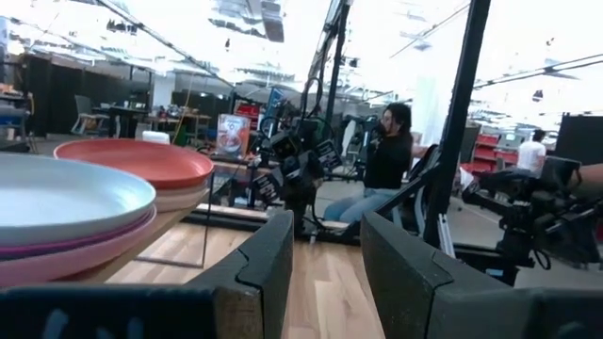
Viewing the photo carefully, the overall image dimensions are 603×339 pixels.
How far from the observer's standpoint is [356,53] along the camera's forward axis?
429.8 cm

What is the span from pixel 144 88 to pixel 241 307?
16.814ft

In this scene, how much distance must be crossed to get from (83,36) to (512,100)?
602.0 cm

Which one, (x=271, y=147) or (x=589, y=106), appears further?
(x=589, y=106)

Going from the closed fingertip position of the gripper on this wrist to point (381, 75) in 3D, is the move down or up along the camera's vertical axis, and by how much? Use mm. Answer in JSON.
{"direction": "up", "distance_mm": 1388}

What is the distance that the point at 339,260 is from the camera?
0.669 m

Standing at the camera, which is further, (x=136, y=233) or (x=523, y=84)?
(x=523, y=84)

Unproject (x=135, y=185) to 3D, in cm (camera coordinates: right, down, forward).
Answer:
(-17.5, 1.3, 31.5)

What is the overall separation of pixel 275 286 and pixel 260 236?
0.051 ft

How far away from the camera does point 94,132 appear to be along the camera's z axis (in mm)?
4376

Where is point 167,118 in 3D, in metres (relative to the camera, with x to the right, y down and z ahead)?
(-1.982, -0.785, 4.422)

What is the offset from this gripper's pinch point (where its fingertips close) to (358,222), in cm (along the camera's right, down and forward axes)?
(13.1, 11.1, 67.4)

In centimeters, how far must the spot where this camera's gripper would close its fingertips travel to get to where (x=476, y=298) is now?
6.3

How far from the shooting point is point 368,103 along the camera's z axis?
14.327 ft

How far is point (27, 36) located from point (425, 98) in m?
5.491

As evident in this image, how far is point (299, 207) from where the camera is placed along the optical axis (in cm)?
76.9

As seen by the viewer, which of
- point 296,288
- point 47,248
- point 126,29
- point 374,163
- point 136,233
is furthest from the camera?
point 126,29

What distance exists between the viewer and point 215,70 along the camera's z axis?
14.444ft

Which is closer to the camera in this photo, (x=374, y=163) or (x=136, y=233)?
(x=136, y=233)

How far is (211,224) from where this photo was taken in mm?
766

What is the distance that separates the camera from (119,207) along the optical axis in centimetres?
29.9

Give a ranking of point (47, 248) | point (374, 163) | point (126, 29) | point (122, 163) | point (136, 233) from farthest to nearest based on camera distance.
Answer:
1. point (126, 29)
2. point (374, 163)
3. point (122, 163)
4. point (136, 233)
5. point (47, 248)

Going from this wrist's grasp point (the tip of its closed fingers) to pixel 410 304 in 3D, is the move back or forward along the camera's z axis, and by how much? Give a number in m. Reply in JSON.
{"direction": "back", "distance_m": 0.040}

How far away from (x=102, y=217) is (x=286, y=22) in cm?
451.9

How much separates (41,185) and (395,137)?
1.948 metres

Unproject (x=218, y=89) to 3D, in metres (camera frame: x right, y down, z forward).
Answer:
(-1.249, -1.204, 4.458)

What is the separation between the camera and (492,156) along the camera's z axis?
397.7 cm
